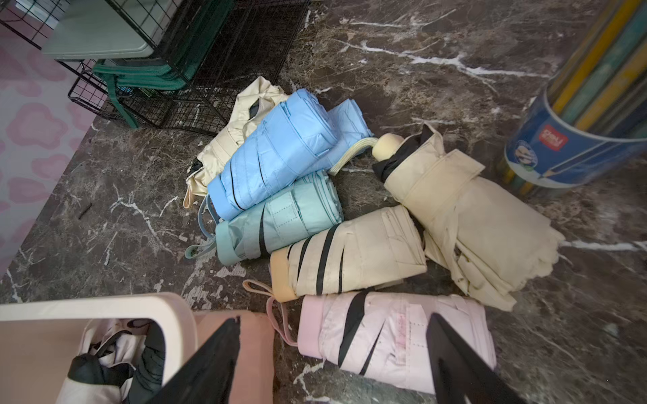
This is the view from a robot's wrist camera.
distance the blue umbrella located at (x=280, y=154) and the striped umbrella located at (x=349, y=251)
[centimetres]
Straight line: 11.5 centimetres.
Of the pink umbrella located at (x=403, y=335) and the teal umbrella located at (x=280, y=216), which has the smaller depth?
The pink umbrella, I think.
how much deeper in the frame is pixel (x=96, y=254) than the striped umbrella located at (x=349, y=251)
[centimetres]
Pixel (x=96, y=254) sits 18.0 centimetres further back.
Order pixel (x=291, y=291) and pixel (x=500, y=223) by distance to the camera: which is closest?
Pixel (x=500, y=223) is nearer.
Based on this photo, what's the distance between the teal umbrella located at (x=280, y=216) and pixel (x=291, y=291)? [centimetres]
Approximately 7.4 centimetres.
